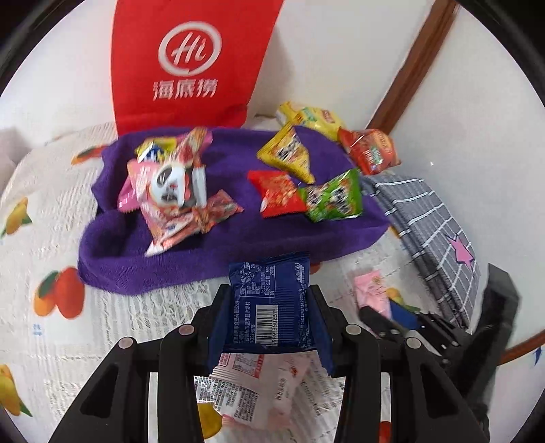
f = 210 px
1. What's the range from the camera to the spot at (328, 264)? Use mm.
approx. 227 millimetres
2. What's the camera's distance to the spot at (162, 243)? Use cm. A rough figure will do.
approx. 14 centimetres
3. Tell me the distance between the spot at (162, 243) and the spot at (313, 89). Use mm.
approx. 492 millimetres
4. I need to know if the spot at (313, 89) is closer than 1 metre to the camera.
yes
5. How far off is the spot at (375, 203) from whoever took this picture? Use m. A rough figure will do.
approx. 0.26 metres
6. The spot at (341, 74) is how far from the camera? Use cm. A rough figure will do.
approx. 39 centimetres
